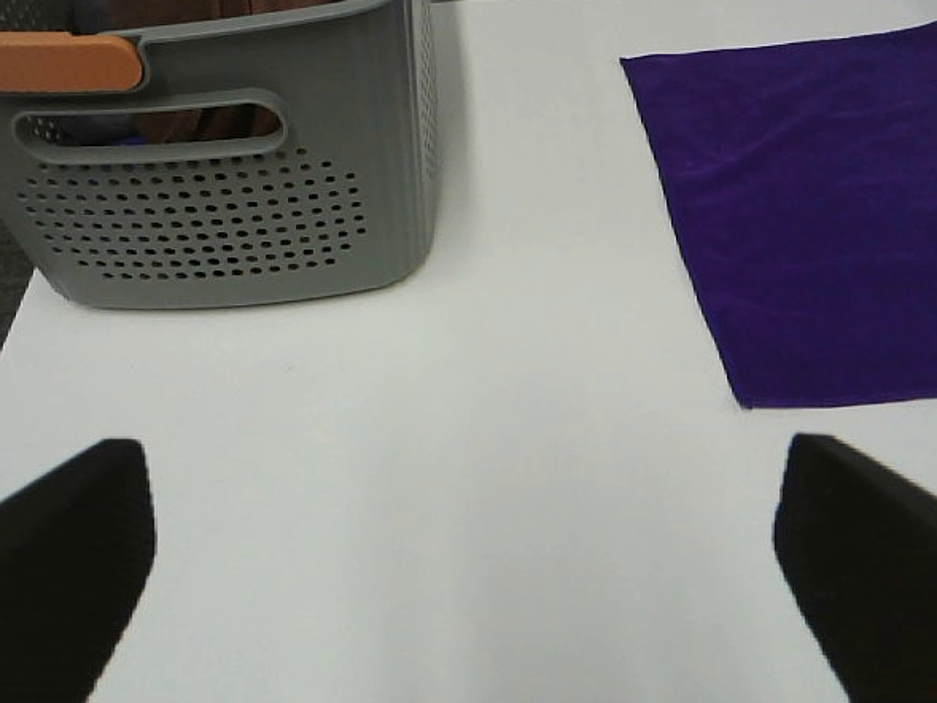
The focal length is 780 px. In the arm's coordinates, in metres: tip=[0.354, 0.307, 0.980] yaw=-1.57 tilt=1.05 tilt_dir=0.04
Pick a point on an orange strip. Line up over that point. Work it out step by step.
Orange strip: pixel (40, 59)
Spot straight below the gripper: below the picture
Gap right in the picture ≈ -0.173 m
Gap up in the picture ≈ 0.220 m
Picture right, in the arm's axes = (cos(yaw), sin(yaw)) = (cos(-1.57), sin(-1.57)) = (0.001, -1.000)
Picture up, in the arm's axes = (-sin(yaw), cos(yaw)) = (1.000, 0.001)
Move = gap right × picture right + gap up × picture up = -0.173 × (0.001, -1.000) + 0.220 × (1.000, 0.001) = (0.220, 0.173) m
New position = tip + move = (0.354, 0.307) + (0.220, 0.173) = (0.574, 0.480) m
Length of the move = √(0.220² + 0.173²) = 0.280 m
Lined up to begin with (within 0.02 m)? 0.280 ≥ 0.02, so no
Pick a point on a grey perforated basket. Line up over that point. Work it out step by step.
Grey perforated basket: pixel (233, 210)
Spot straight below the gripper: below the picture
Gap right in the picture ≈ -0.126 m
Gap up in the picture ≈ 0.232 m
Picture right, in the arm's axes = (cos(yaw), sin(yaw)) = (cos(-1.57), sin(-1.57)) = (0.001, -1.000)
Picture up, in the arm's axes = (-sin(yaw), cos(yaw)) = (1.000, 0.001)
Move = gap right × picture right + gap up × picture up = -0.126 × (0.001, -1.000) + 0.232 × (1.000, 0.001) = (0.232, 0.126) m
New position = tip + move = (0.354, 0.307) + (0.232, 0.126) = (0.586, 0.433) m
Length of the move = √(0.232² + 0.126²) = 0.264 m
Lined up to begin with (within 0.02 m)? 0.264 ≥ 0.02, so no
